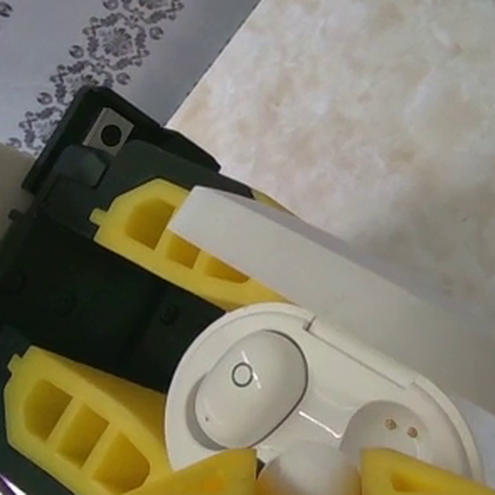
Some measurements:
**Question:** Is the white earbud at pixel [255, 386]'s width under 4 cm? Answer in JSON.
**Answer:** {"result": true}

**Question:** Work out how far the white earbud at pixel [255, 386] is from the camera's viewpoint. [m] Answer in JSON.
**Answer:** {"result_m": 0.109}

